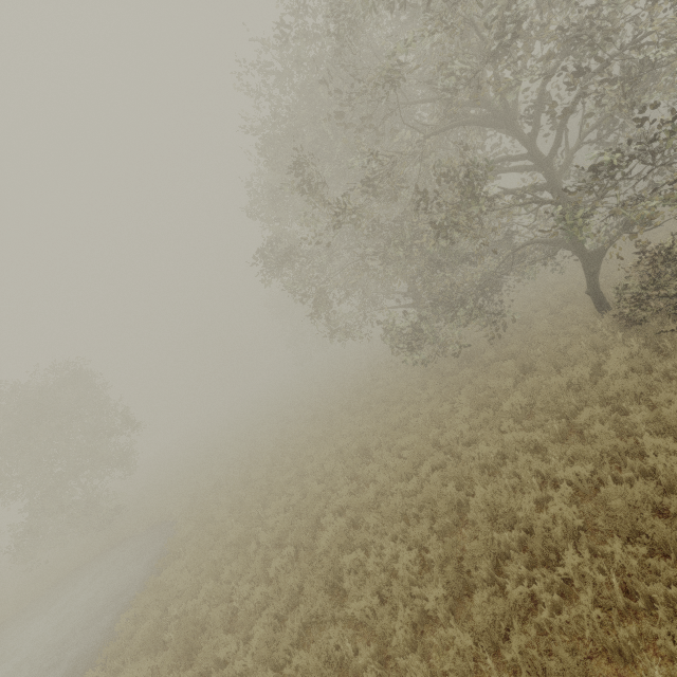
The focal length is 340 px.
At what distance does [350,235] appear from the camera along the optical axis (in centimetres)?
1681

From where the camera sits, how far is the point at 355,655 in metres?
5.80

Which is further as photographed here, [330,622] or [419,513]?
[419,513]

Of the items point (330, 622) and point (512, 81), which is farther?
point (512, 81)

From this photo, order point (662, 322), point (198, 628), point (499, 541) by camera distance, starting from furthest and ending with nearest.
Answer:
point (662, 322) > point (198, 628) > point (499, 541)

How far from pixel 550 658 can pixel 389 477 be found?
6.29m

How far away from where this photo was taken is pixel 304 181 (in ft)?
36.3

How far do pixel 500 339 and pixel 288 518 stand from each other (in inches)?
471

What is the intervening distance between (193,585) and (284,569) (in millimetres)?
3242

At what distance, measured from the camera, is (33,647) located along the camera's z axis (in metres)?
13.0

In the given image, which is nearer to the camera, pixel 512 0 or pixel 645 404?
pixel 645 404

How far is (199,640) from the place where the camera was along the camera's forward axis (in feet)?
24.6

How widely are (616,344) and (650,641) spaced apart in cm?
836

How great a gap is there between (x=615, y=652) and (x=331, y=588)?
5.15 metres

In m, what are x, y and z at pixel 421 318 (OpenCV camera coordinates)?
(4.06, -0.96, 16.55)

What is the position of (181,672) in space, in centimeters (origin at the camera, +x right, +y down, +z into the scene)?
(-342, 726, 736)

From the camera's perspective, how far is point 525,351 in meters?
12.6

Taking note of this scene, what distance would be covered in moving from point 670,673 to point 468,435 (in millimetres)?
6147

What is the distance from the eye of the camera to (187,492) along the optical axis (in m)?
20.5

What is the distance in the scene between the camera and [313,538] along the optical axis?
9.46 meters

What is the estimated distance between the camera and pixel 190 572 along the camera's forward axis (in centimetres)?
1102

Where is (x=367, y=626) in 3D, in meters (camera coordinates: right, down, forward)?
(0.51, 5.04, 5.92)

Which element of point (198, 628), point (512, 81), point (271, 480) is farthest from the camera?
point (271, 480)
